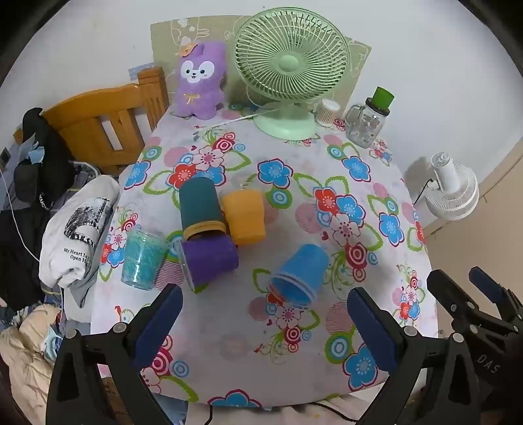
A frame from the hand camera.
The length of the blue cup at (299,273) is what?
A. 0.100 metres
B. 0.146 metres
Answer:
A
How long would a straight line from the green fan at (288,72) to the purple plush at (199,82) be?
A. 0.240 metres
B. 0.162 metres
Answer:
A
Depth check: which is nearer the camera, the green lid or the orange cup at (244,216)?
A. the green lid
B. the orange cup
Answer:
B
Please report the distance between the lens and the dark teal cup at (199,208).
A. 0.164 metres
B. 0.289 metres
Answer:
B
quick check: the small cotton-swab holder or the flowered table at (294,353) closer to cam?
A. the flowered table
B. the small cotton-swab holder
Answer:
A
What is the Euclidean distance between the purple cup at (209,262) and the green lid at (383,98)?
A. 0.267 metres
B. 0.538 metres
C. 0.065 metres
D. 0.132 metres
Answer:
B
